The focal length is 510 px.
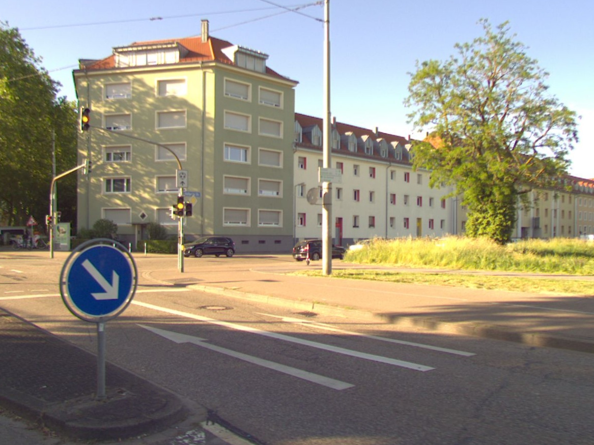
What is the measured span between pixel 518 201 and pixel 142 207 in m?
32.3

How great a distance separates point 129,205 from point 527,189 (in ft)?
111

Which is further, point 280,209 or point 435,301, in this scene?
point 280,209

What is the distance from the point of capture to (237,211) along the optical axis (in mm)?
47642

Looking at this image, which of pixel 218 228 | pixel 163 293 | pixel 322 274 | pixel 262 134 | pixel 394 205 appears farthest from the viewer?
pixel 394 205

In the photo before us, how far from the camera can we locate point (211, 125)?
4555 centimetres

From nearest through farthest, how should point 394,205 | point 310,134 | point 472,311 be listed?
point 472,311 → point 310,134 → point 394,205

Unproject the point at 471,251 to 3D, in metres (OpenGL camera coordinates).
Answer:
(8.44, -1.41, -24.95)

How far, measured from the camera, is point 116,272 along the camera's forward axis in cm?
1580

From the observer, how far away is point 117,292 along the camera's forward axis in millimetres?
11007

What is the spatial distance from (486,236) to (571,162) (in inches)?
315

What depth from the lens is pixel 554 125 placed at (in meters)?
32.8

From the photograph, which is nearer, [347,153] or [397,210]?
[347,153]

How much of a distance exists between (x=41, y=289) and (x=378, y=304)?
279 inches

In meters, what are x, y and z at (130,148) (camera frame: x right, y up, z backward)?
(-15.89, 6.80, -47.93)

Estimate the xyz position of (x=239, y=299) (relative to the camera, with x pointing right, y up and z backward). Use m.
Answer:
(-1.22, -1.59, -10.69)

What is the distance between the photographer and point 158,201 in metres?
46.8

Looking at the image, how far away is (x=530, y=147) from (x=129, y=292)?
97.6 ft

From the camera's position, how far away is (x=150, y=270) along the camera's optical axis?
17.1m

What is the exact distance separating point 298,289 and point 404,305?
10.0ft

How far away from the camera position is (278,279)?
45.3ft

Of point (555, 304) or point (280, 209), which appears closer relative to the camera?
point (555, 304)

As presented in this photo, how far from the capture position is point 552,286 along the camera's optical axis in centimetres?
1177
